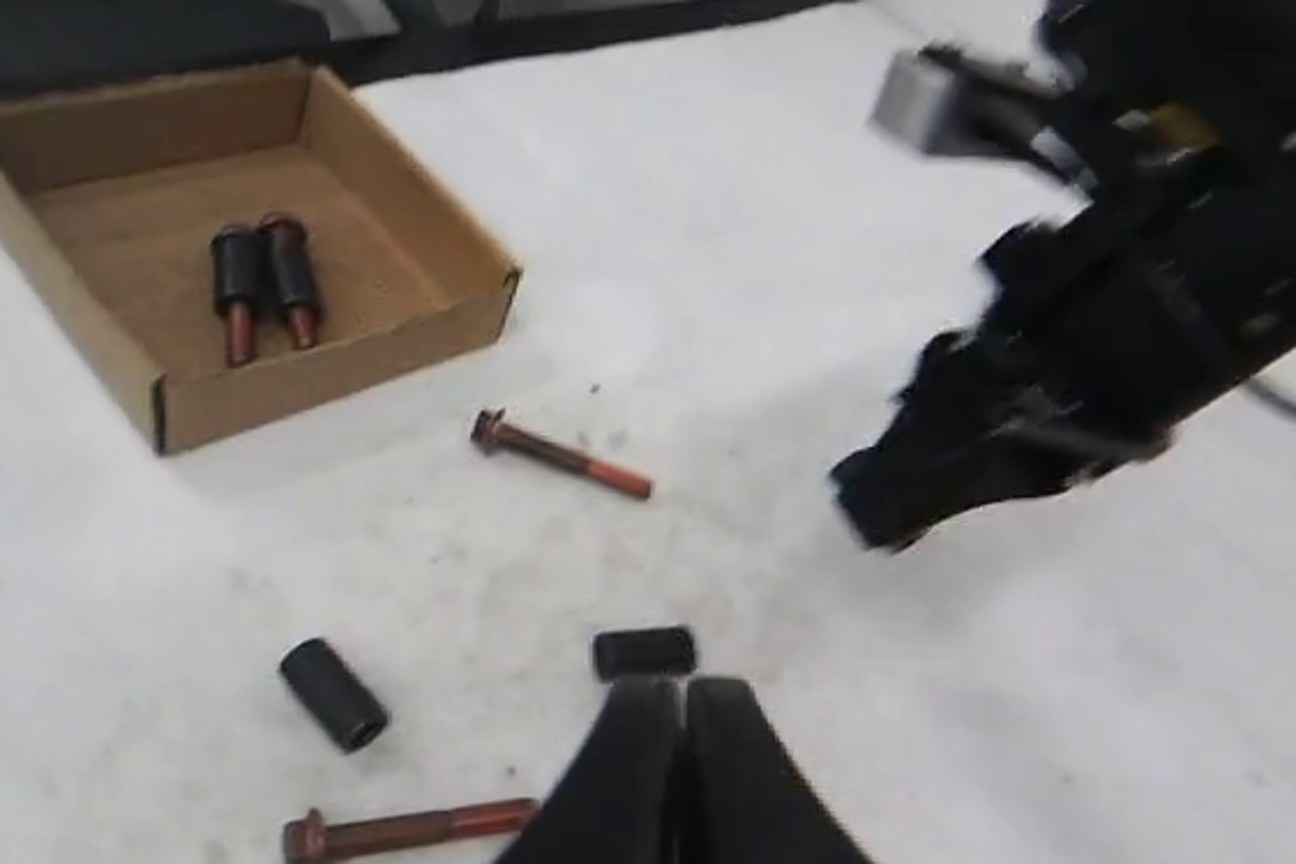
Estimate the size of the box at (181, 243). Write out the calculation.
Real size ≈ 15.6 cm
Edges: (39, 294), (416, 161)
Size in the image = √((416 - 39)² + (294 - 161)²) = 400 px
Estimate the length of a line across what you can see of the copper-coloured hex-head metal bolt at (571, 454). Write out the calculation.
Real size ≈ 6.9 cm
Edges: (476, 426), (644, 477)
Size in the image = √((644 - 476)² + (477 - 426)²) = 176 px
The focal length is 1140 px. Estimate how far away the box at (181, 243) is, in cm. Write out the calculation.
Depth = focal length · real size / size in the image = 1140 · 15.6 / 400 = 44.5 cm
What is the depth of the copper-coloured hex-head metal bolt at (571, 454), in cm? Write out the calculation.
Depth = focal length · real size / size in the image = 1140 · 6.9 / 176 = 44.7 cm
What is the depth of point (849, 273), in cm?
60.9
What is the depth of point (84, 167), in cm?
47.3
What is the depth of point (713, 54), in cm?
73.0
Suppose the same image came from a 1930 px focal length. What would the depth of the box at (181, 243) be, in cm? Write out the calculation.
Depth = focal length · real size / size in the image = 1930 · 15.6 / 400 = 75.3 cm
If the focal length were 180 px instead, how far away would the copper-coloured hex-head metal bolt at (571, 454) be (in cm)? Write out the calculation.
Depth = focal length · real size / size in the image = 180 · 6.9 / 176 = 7.1 cm
